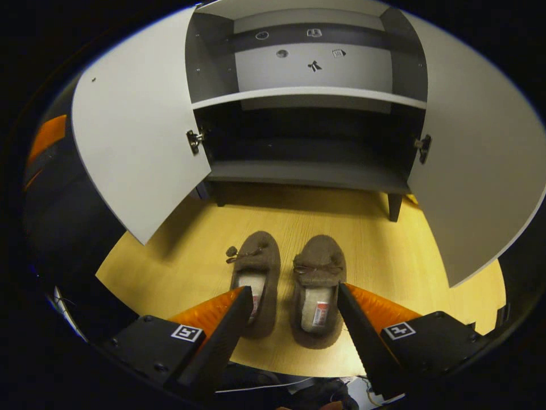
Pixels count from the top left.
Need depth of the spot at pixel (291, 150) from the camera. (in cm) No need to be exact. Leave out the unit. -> 50
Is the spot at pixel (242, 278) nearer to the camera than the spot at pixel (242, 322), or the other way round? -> spot at pixel (242, 322)
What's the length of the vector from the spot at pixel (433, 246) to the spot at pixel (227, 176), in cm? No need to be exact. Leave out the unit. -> 53
